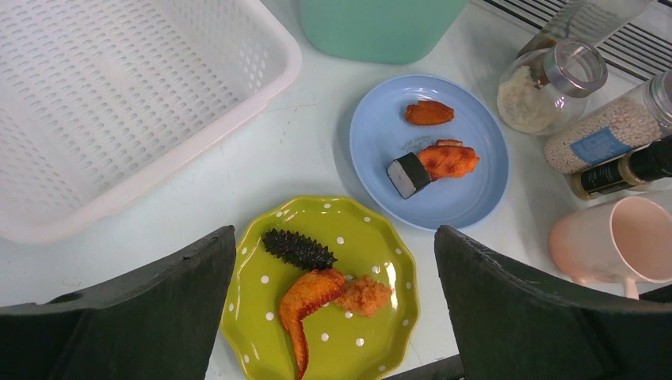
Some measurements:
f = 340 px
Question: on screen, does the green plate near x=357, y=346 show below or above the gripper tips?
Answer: below

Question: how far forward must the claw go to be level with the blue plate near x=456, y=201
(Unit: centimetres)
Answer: roughly 16.8 cm

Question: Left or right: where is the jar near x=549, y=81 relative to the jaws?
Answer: right

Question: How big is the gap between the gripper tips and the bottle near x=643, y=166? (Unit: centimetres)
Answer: roughly 40.0 cm

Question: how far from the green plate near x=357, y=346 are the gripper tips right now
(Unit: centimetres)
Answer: roughly 22.7 cm

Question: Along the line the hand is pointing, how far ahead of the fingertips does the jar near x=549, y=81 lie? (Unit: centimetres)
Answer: roughly 25.6 cm

